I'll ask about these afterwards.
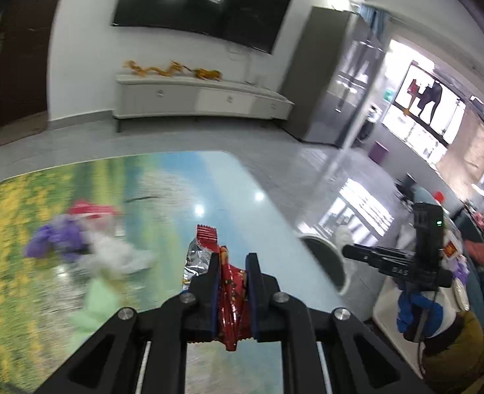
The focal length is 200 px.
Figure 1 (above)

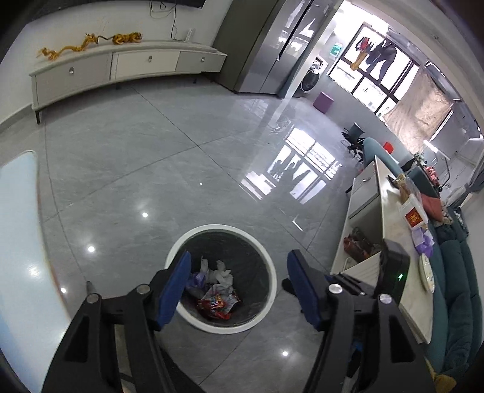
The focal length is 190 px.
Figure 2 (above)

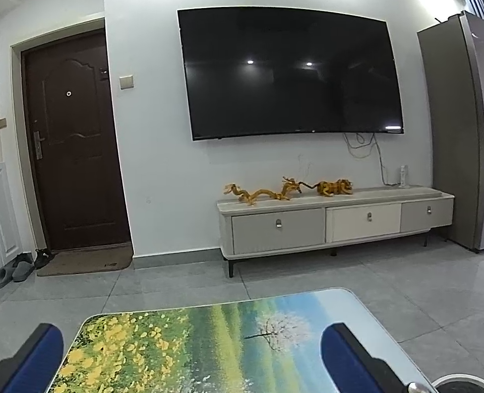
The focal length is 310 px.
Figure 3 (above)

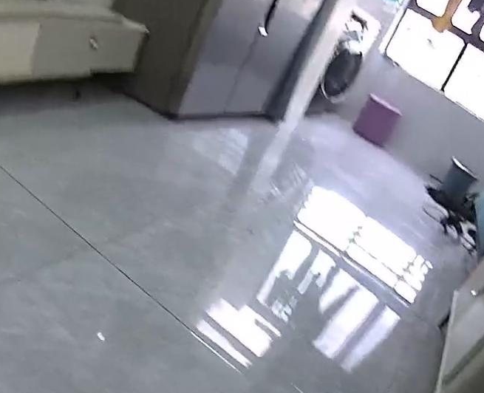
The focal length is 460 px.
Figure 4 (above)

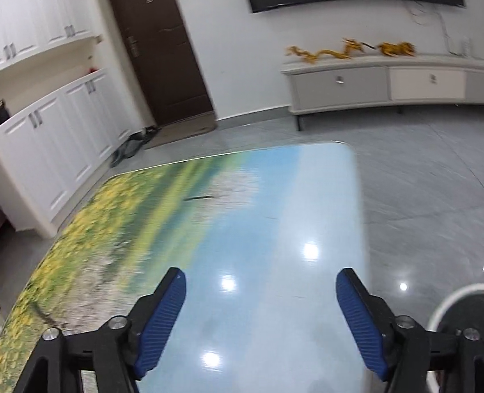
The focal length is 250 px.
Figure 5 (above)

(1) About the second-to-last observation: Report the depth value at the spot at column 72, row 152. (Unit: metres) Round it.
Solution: 1.5
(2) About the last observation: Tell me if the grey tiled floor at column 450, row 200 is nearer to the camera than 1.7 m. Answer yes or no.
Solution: yes
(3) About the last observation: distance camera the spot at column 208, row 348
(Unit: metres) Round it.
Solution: 0.2
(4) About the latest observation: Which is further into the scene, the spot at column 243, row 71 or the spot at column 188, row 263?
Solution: spot at column 243, row 71
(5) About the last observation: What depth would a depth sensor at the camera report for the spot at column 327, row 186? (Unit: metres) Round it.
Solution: 0.3
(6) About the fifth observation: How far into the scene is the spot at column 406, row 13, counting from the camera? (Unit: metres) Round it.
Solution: 1.1
